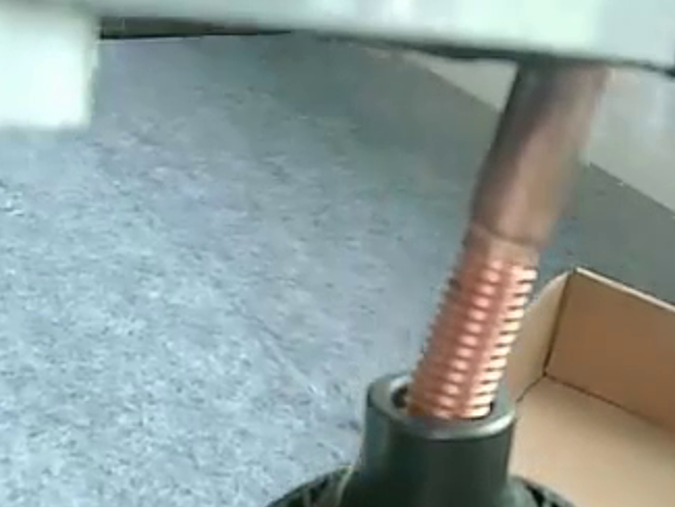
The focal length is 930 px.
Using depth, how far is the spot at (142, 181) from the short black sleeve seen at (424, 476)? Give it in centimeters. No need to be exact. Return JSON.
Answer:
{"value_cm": 42}
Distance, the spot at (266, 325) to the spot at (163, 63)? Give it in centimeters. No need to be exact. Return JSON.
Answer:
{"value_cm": 33}
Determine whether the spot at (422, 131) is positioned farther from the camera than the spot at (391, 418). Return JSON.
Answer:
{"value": true}
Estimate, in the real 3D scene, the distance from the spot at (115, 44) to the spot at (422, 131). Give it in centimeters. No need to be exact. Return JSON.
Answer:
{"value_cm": 23}
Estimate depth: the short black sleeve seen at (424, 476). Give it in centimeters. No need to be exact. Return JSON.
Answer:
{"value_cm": 11}
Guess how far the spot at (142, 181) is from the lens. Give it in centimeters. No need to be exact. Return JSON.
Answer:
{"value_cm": 50}
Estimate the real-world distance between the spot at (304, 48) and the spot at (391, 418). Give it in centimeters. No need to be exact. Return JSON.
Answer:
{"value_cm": 67}
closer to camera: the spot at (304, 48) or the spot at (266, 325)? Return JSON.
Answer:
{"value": "spot at (266, 325)"}
